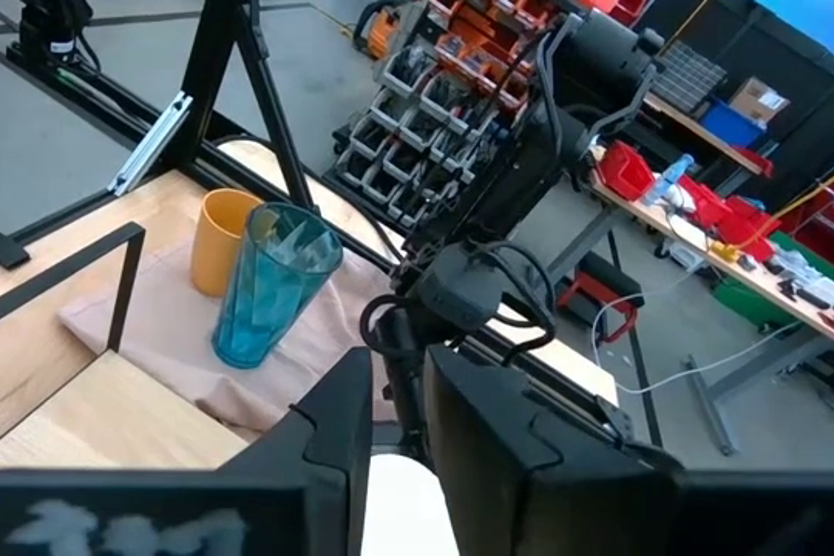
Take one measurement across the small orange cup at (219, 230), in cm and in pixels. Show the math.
True span ≈ 11.3 cm
Endpoints: (197, 288), (236, 190)
Apparent span = sqrt((236 - 197)^2 + (288 - 190)^2) = 105 px
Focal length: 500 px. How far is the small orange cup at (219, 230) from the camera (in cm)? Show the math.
Distance from the camera = focal length * true span / apparent span = 500 * 11.3 / 105 = 53.8 cm
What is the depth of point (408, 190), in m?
2.283
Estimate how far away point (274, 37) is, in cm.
364.5
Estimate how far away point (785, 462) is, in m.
2.516
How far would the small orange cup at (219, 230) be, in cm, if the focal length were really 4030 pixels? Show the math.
Distance from the camera = focal length * true span / apparent span = 4030 * 11.3 / 105 = 433.7 cm
